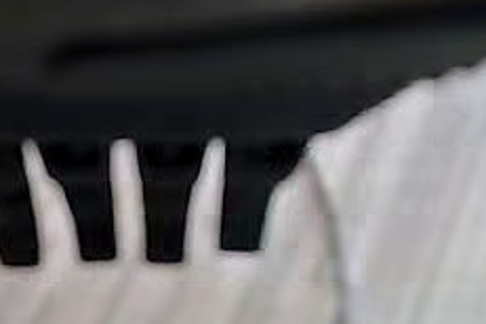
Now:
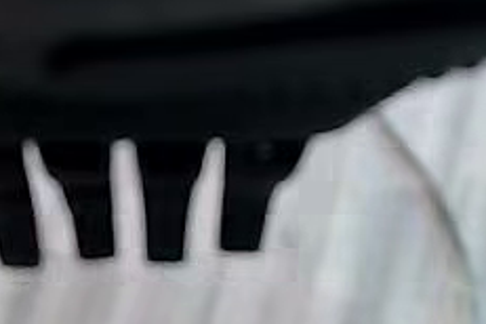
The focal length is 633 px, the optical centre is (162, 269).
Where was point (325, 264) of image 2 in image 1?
hidden
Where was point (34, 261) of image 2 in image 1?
on the gripper
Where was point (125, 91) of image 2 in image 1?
on the gripper
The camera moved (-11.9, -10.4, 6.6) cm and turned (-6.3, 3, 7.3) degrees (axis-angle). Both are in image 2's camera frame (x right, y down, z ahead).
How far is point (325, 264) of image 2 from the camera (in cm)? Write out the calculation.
Match in image 1: hidden, so can't triangulate
Depth ≈ 61.5 cm
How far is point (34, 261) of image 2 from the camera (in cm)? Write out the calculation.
Match in image 1: it moves with the camera, so can't triangulate
Depth ≈ 13.6 cm
